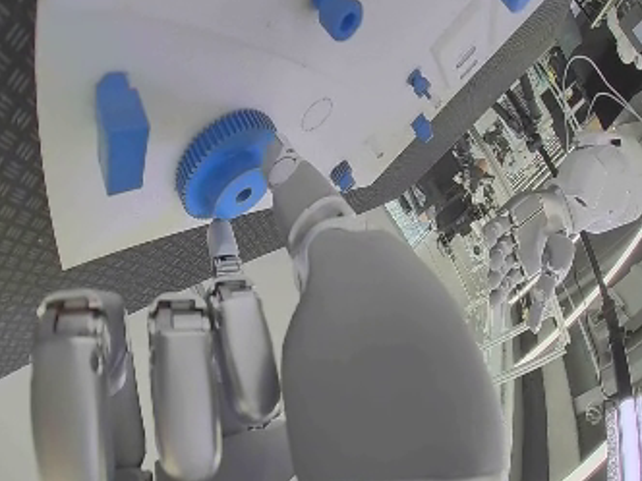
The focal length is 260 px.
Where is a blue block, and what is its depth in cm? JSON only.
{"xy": [120, 128], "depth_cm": 5.6}
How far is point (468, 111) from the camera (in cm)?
38.7
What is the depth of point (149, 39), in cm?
6.1
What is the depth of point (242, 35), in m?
0.078
